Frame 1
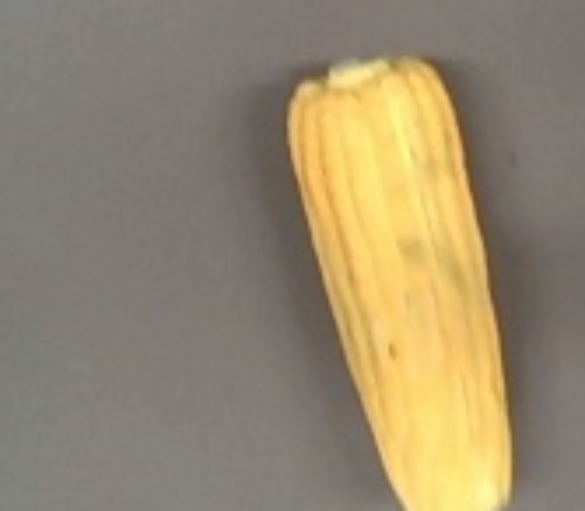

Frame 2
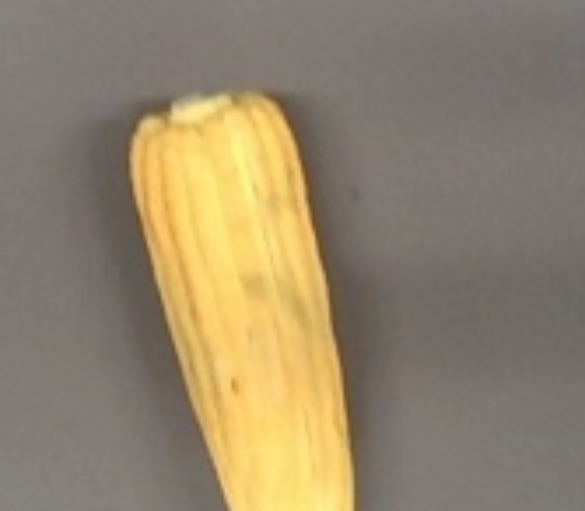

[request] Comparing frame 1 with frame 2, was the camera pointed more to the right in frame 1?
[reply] No.
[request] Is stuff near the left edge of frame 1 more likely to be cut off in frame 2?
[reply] Yes.
